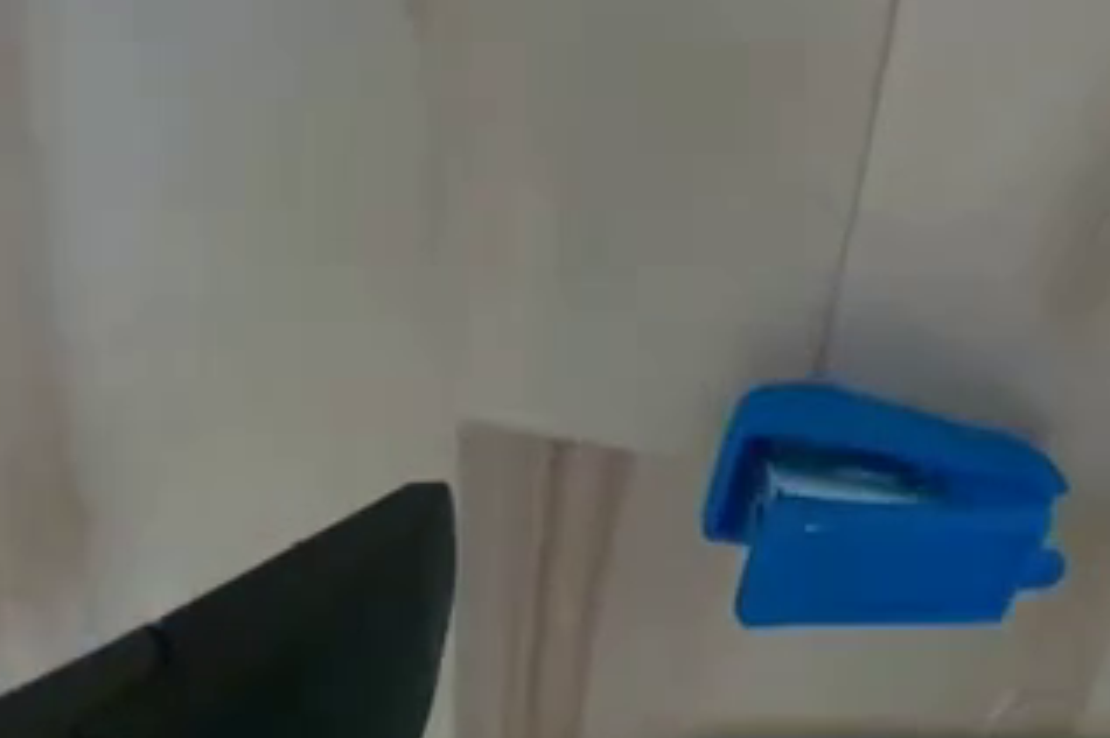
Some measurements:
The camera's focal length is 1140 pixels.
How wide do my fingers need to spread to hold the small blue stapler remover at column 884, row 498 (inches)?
Something like 1.0 in.
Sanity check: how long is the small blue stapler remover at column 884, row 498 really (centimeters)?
Somewhere around 3.7 cm.
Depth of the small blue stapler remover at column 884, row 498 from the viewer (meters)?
The small blue stapler remover at column 884, row 498 sits about 0.118 m away.
